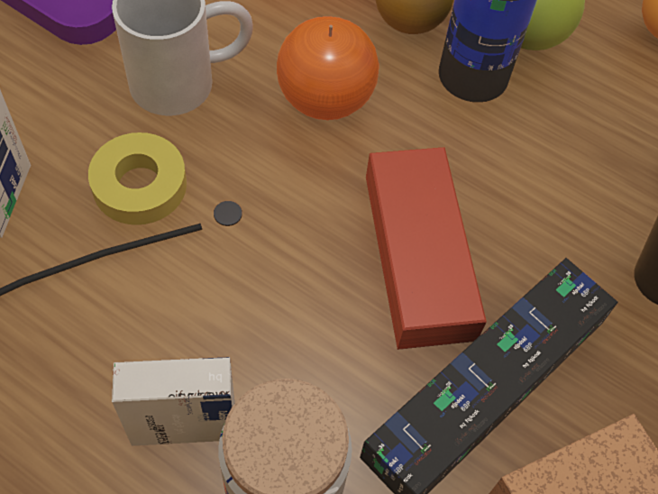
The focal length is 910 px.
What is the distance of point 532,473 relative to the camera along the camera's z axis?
54.2 cm

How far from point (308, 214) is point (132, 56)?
0.18 metres

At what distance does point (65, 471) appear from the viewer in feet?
1.92

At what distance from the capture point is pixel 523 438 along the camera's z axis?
613mm

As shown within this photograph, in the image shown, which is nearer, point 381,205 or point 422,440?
point 422,440

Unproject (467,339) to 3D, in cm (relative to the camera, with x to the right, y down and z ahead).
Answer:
(9.7, 6.5, 64.0)

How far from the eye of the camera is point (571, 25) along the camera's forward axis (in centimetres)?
74.6

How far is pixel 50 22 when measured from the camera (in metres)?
0.76

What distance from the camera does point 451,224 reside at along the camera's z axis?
653 millimetres

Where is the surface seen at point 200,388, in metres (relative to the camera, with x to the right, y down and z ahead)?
(-0.075, 0.083, 0.529)

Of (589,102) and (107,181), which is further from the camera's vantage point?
(589,102)

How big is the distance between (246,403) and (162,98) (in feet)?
0.99

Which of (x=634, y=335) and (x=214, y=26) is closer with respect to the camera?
(x=634, y=335)

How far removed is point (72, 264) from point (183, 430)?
0.524 feet

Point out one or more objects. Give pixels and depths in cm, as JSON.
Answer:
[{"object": "mug", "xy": [176, 58], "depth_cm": 67.6}, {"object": "jar", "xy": [285, 453], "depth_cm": 49.1}, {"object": "box", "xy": [173, 399], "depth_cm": 52.8}, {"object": "block", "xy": [424, 249], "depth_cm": 64.1}]

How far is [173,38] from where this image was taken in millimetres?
658

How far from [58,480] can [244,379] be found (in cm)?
13.6

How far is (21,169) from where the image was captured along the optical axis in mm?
683
